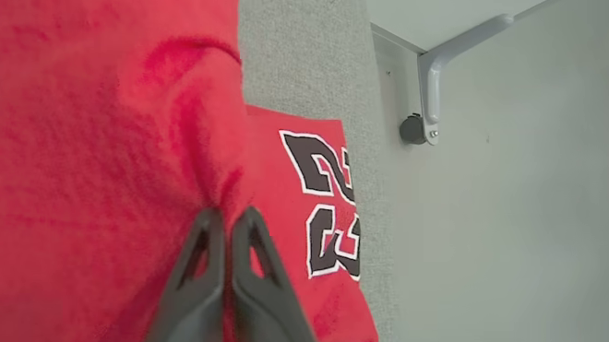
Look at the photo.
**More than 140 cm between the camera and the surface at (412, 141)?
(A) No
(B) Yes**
A

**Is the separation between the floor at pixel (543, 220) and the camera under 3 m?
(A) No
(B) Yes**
B

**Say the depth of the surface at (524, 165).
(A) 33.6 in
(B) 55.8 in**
B

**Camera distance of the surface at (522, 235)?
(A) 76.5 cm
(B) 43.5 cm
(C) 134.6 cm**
C

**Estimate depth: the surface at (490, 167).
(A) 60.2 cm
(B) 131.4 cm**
B

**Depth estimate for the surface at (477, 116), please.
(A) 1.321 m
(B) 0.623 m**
A

